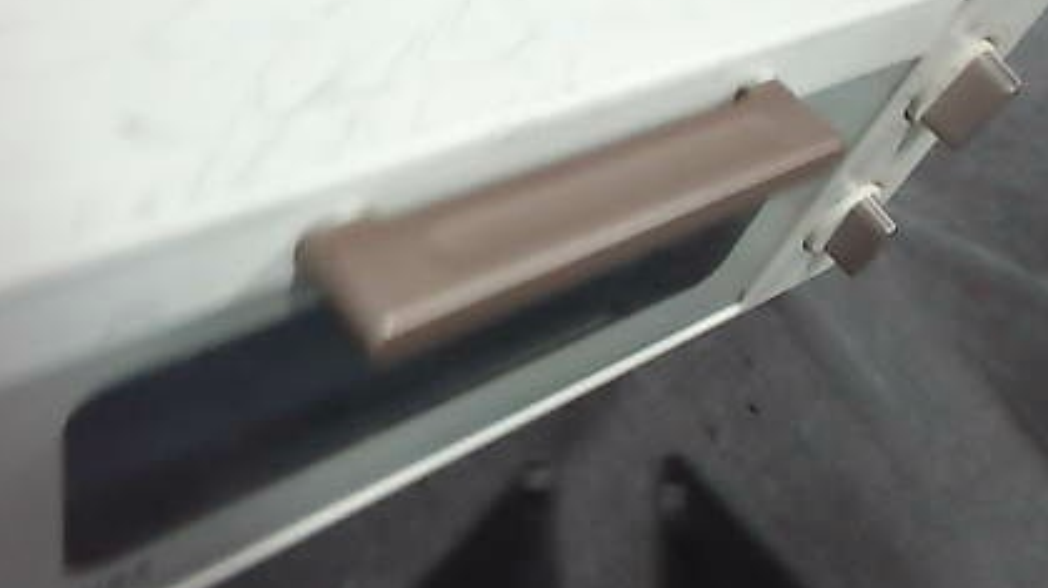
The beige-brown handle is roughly 1 inch across.
